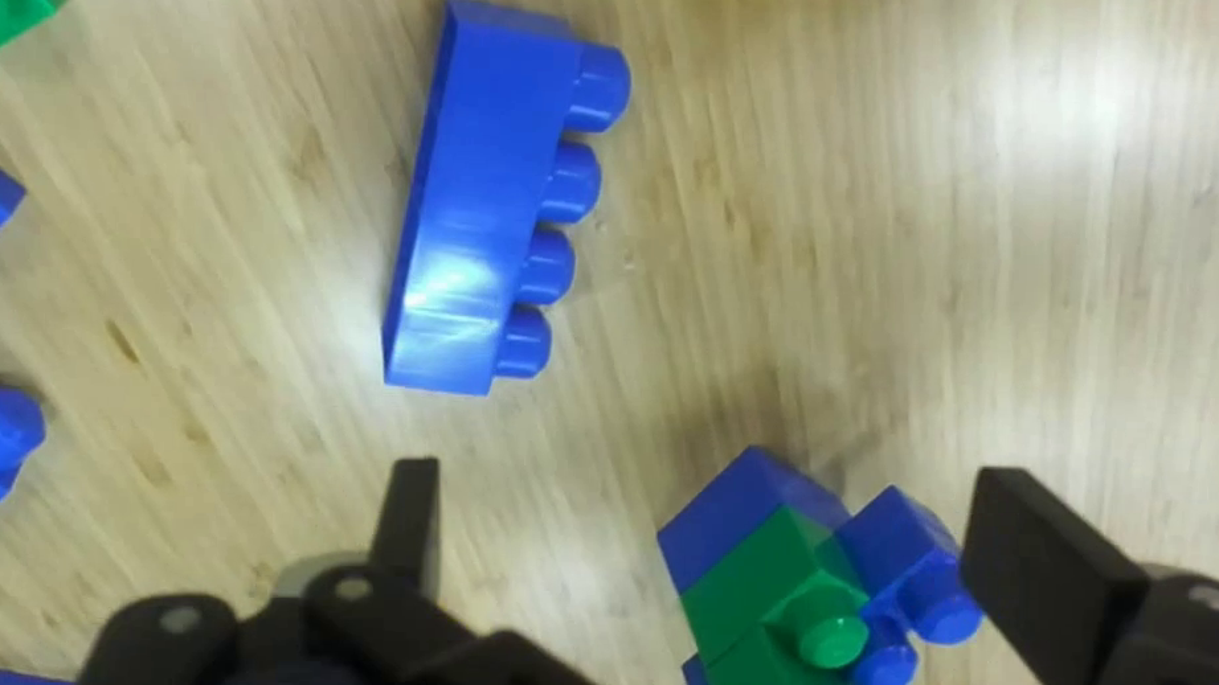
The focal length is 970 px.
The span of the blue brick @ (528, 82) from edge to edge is 6cm.
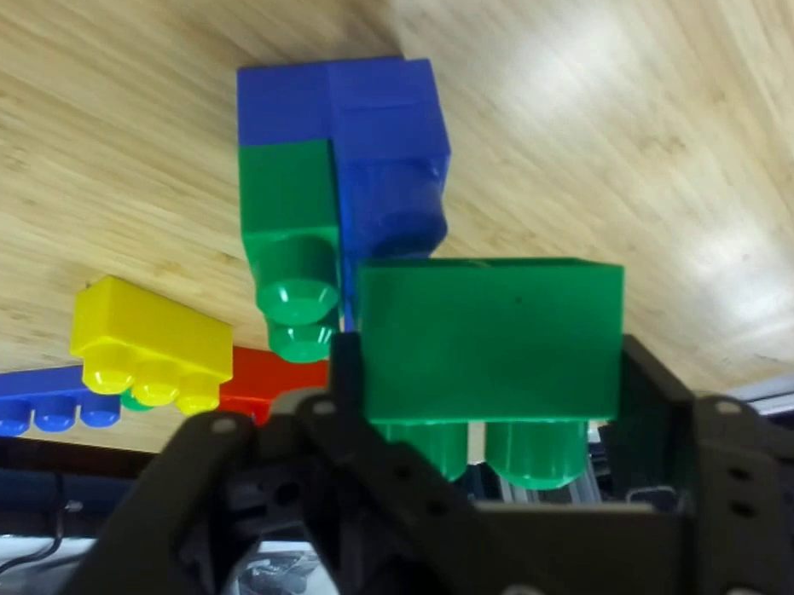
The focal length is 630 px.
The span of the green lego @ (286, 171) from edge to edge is 3cm.
